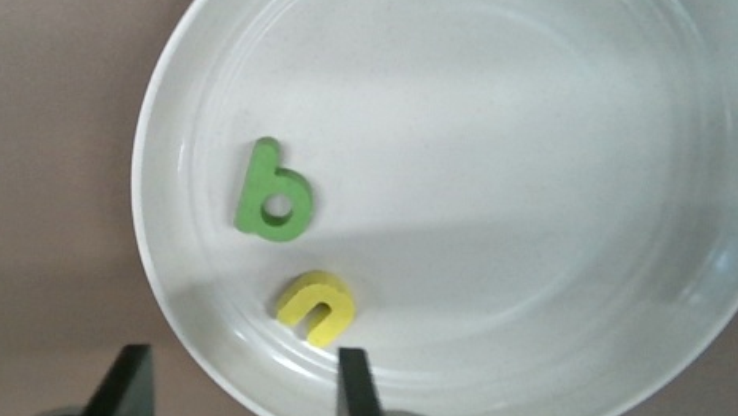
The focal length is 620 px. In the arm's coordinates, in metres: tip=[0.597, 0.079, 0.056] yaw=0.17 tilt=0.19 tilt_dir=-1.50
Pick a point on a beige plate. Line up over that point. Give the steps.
Beige plate: pixel (665, 29)
Where the gripper would land: (258, 281)
Error right in the picture ≈ 0.124 m
Error up in the picture ≈ 0.087 m
Picture right, in the arm's axes = (cos(yaw), sin(yaw)) = (cos(0.17), sin(0.17)) = (0.986, 0.169)
Picture up, in the arm's axes = (-sin(yaw), cos(yaw)) = (-0.169, 0.986)
Move = error right × picture right + error up × picture up = 0.124 × (0.986, 0.169) + 0.087 × (-0.169, 0.986) = (0.108, 0.107) m
Goal = tip + move = (0.597, 0.079) + (0.108, 0.107) = (0.705, 0.186) m
Distance to move = √(0.108² + 0.107²) = 0.152 m
Lined up to begin with (within 0.02 m)? 0.152 ≥ 0.02, so no
